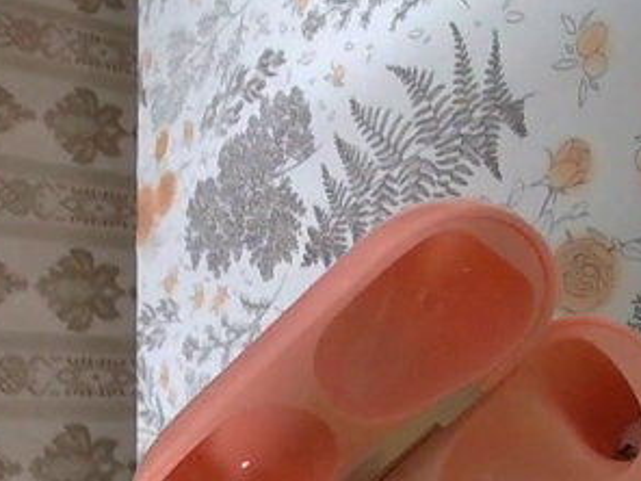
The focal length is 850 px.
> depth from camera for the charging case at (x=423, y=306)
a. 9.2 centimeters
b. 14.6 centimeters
a.
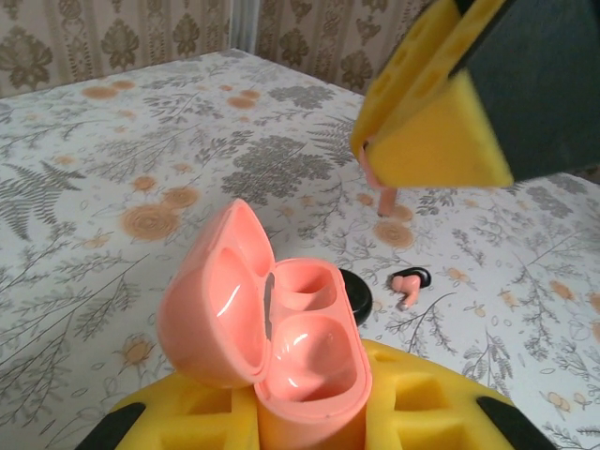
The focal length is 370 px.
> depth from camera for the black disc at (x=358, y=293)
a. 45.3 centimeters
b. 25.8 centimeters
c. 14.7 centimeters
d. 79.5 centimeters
b.
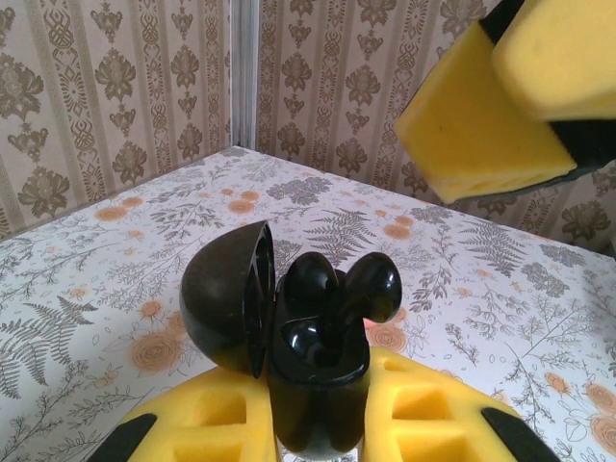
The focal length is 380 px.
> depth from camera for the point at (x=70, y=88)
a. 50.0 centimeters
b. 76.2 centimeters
a.
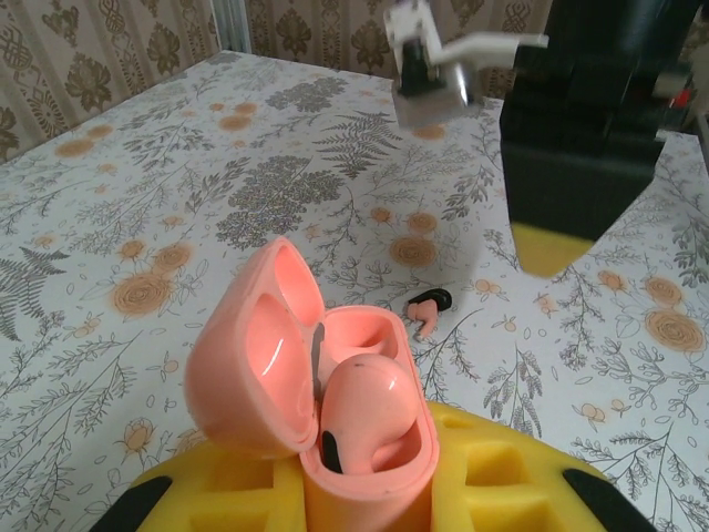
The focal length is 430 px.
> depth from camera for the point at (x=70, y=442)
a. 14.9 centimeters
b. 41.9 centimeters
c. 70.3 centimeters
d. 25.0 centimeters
d.
